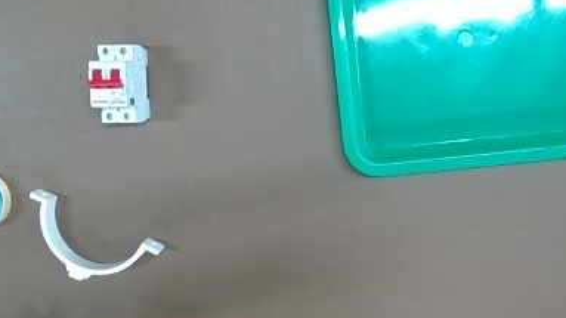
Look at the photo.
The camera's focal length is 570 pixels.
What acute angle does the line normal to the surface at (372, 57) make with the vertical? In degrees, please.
Approximately 0°.
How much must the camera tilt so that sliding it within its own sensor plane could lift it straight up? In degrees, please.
Approximately 80°.
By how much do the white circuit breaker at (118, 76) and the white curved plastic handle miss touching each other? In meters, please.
Approximately 0.109 metres.
